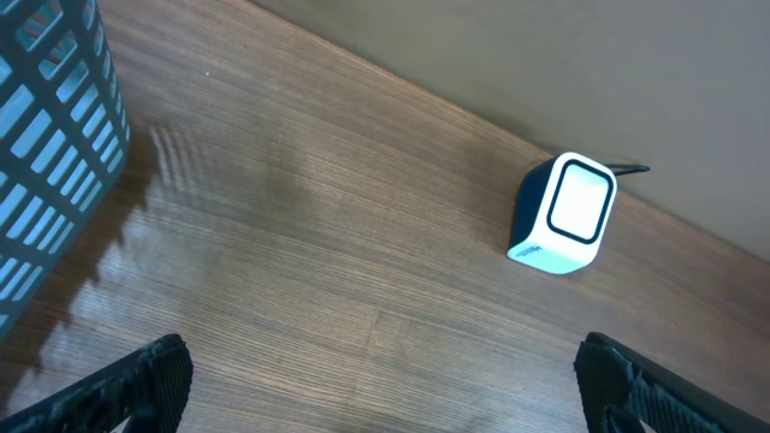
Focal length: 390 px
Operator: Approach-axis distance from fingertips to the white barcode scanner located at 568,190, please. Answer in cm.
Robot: approximately 32.8 cm
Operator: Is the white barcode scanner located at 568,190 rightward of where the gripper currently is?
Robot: yes
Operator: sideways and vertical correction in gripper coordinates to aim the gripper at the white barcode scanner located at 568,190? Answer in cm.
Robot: 20.0 cm right / 8.9 cm down
